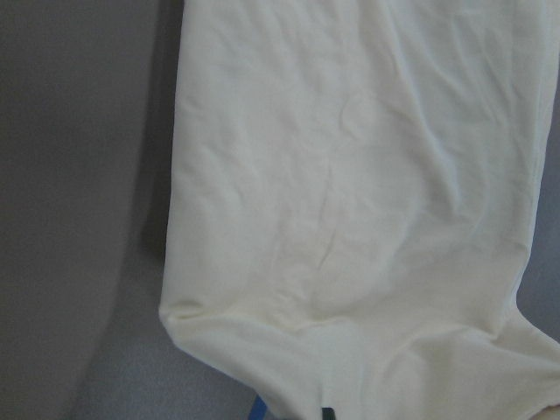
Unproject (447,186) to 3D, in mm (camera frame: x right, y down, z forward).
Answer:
(114, -17, 278)

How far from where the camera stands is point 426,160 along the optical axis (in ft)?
0.87

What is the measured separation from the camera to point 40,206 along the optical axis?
7.28 inches

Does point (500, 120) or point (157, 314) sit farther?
point (500, 120)

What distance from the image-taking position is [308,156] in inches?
8.94

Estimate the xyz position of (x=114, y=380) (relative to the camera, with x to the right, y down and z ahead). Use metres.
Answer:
(-0.085, 0.086, 0.207)

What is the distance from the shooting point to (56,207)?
188 millimetres

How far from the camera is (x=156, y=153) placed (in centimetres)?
20.4

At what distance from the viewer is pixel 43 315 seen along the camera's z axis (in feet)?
0.62

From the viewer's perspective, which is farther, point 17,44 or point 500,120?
point 500,120

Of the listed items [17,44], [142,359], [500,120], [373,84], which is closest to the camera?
[17,44]

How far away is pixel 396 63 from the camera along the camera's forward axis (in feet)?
0.81

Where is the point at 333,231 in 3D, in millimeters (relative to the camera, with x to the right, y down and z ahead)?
(31, 11, 240)

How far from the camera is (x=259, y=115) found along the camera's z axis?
8.28 inches

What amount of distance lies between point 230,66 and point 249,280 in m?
0.11

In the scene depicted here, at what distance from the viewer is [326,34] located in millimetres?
224

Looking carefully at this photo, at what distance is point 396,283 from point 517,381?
98 mm

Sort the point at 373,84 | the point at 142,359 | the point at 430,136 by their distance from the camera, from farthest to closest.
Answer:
the point at 430,136 → the point at 373,84 → the point at 142,359

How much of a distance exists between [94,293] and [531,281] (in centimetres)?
34.5

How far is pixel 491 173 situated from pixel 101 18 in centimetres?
27.2

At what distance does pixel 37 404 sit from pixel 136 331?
55mm

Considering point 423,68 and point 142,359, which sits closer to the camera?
point 142,359
